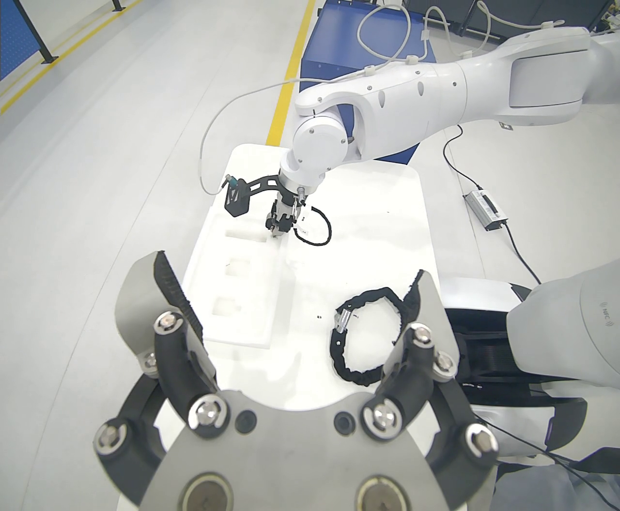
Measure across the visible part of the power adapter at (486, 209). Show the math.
Actual size ≈ 29.3 cm
Edge pixels: (472, 190), (500, 228)
Size in the image = √((500 - 472)² + (228 - 190)²) = 47 px
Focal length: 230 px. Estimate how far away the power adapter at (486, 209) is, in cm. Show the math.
Depth = focal length × actual size / size in the image = 230 × 29.3 / 47 = 143.4 cm
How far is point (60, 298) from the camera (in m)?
1.068
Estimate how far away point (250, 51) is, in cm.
226.0
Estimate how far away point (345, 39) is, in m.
0.705
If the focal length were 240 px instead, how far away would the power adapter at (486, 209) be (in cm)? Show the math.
Depth = focal length × actual size / size in the image = 240 × 29.3 / 47 = 149.6 cm
